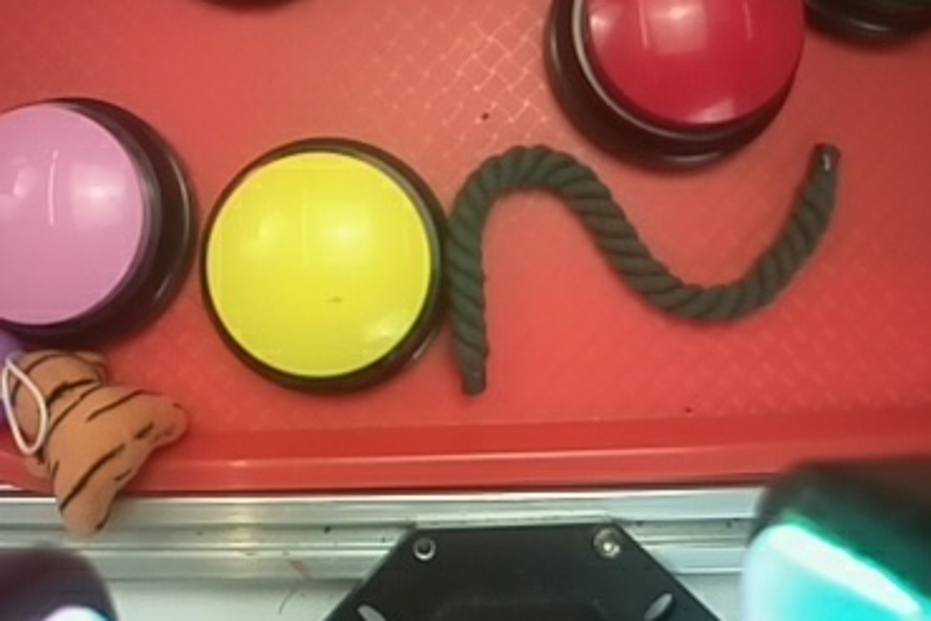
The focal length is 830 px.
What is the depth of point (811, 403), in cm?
29.5
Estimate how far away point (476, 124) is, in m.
0.30
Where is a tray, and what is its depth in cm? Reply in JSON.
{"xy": [436, 64], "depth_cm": 29.6}
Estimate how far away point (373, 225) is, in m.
0.26
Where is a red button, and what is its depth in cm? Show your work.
Location: (690, 21)
Edges: (577, 26), (803, 26)
Span in pixels = 803 - 577 = 226 px
Physical span ≈ 7.5 cm
Depth = focal length × physical span / span in pixels = 830 × 7.5 / 226 = 27.5 cm
